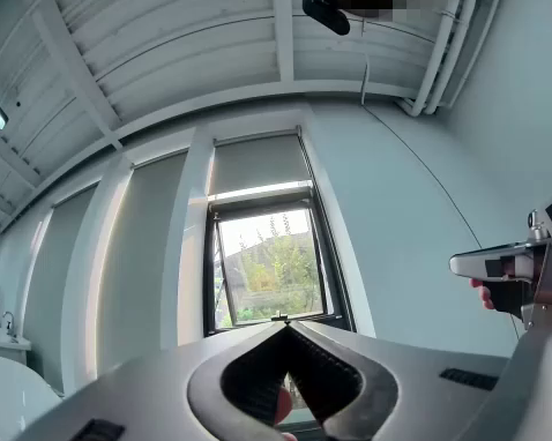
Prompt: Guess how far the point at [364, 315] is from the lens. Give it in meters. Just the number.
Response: 0.590

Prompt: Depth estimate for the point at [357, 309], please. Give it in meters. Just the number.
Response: 0.670

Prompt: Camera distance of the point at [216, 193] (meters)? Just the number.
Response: 1.202

